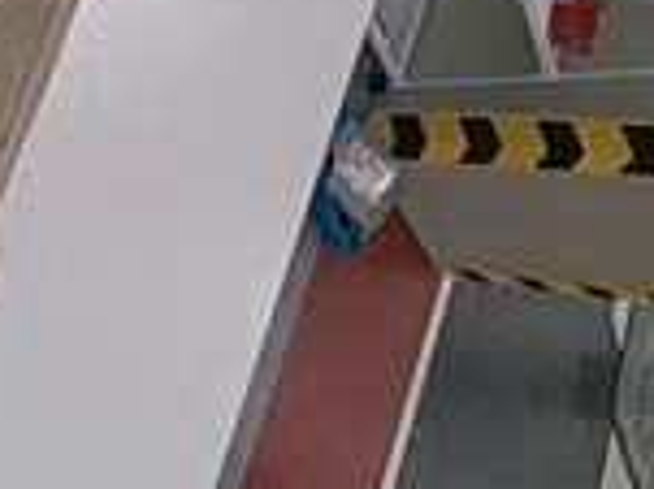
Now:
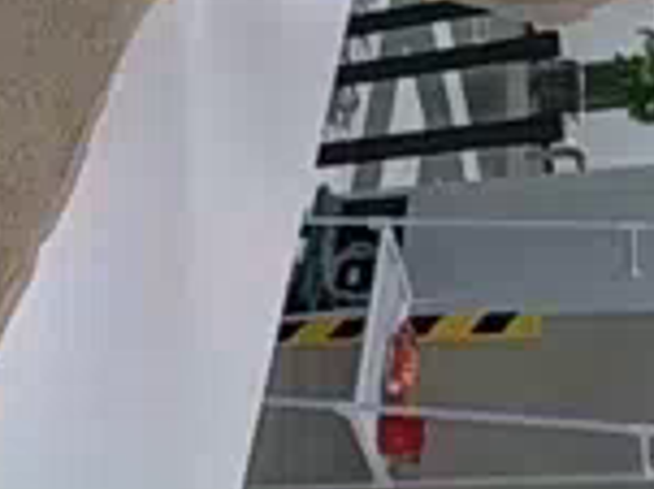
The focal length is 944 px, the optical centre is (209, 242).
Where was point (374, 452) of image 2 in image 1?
[545, 42]
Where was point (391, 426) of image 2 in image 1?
[565, 14]
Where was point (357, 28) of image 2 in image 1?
out of view
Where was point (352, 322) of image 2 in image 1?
out of view
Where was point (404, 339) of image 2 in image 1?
out of view
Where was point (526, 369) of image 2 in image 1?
out of view
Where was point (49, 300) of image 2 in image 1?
out of view
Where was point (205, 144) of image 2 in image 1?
out of view
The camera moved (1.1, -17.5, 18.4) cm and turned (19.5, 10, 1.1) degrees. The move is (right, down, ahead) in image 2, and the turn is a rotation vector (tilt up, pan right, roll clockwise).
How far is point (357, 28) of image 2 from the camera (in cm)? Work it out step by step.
Same point in image 1: out of view, so can't triangulate
Depth: about 221.4 cm
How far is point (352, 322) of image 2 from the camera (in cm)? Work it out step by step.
Same point in image 1: out of view, so can't triangulate
Depth: about 255.1 cm
